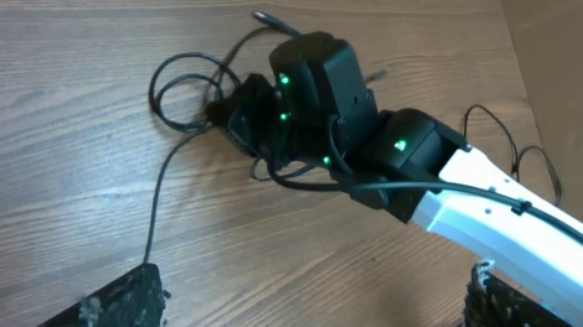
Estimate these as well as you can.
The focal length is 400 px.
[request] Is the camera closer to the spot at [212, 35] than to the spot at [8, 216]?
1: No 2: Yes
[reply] 1
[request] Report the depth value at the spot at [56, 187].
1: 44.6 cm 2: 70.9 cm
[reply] 1
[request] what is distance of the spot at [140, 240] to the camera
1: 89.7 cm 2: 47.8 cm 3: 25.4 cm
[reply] 2
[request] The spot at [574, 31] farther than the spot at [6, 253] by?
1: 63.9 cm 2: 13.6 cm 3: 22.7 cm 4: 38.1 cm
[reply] 4
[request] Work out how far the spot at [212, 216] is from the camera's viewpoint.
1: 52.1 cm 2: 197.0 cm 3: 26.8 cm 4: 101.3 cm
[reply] 1
